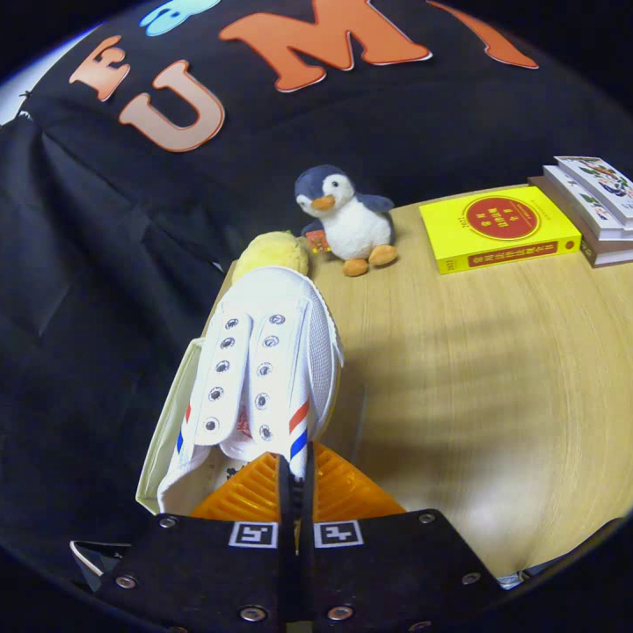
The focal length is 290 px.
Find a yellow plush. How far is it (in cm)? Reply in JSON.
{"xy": [272, 255], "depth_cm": 50.0}
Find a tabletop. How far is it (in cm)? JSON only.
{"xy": [514, 378], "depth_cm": 25.8}
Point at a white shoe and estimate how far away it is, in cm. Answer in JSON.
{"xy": [261, 369], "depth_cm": 13.9}
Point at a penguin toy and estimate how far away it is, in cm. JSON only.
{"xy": [345, 220], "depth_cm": 43.9}
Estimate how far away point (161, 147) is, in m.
0.617
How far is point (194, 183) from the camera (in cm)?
74.4
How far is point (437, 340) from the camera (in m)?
0.345
